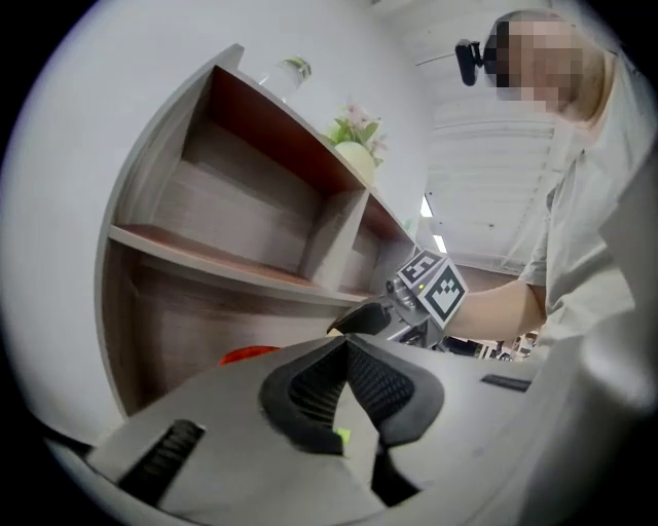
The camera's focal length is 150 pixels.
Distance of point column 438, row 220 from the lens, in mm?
around 2850 mm
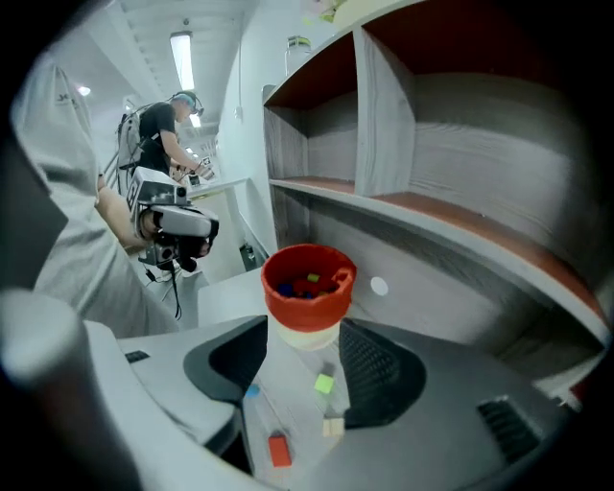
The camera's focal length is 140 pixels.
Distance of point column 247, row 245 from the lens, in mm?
around 1374 mm
